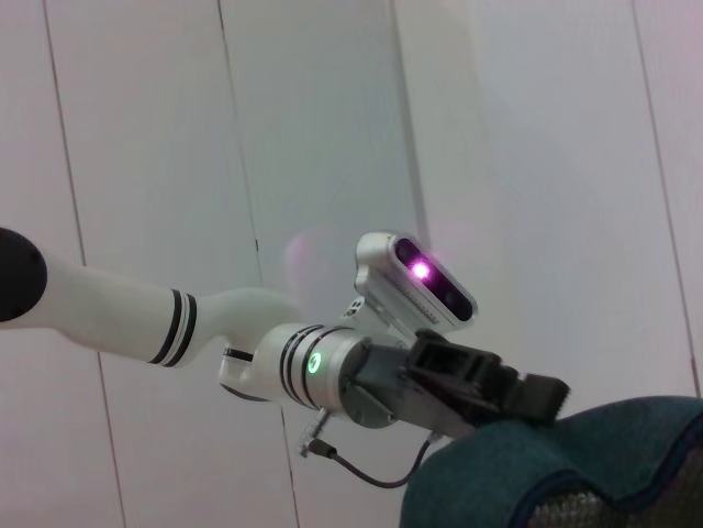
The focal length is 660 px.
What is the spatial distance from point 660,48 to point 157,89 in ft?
3.12

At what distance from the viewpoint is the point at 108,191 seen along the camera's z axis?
1275 millimetres

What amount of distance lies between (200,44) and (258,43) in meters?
0.11

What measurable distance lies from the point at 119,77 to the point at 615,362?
3.370ft

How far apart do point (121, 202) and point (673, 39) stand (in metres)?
1.01

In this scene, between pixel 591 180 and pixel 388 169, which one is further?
pixel 388 169

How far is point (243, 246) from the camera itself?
127.9cm

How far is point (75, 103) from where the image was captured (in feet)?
4.18

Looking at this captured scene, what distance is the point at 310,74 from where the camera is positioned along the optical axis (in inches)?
50.52

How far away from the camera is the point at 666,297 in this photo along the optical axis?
639mm

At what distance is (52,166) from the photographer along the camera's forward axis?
1.27m

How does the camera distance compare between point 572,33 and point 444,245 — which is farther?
point 444,245

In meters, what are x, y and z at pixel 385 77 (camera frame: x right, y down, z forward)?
(0.051, -0.363, 1.284)

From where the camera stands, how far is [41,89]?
1273mm

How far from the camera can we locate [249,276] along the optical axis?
1280 mm

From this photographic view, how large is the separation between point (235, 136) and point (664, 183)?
85.5 cm

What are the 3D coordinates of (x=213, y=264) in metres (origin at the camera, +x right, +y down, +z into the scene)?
(-0.279, -0.003, 1.279)

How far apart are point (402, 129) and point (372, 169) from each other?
0.10 metres

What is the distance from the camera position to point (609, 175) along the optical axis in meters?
0.69

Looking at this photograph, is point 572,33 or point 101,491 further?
point 101,491

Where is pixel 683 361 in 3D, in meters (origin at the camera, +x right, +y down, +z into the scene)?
(0.303, 0.089, 0.626)
